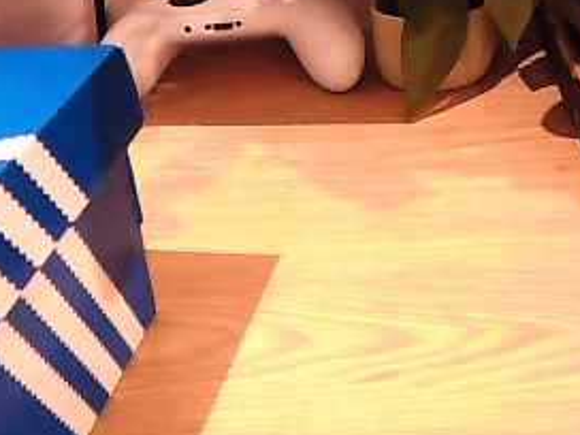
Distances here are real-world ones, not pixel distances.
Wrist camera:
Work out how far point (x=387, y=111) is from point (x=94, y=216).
approximately 25.2cm
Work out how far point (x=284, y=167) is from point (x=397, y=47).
approximately 10.0cm
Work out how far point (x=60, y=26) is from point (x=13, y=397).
approximately 43.3cm
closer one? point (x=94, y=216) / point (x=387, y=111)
point (x=94, y=216)
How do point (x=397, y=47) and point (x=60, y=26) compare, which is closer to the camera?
point (x=397, y=47)
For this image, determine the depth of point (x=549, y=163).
approximately 47.5cm
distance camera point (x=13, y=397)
approximately 27.5cm
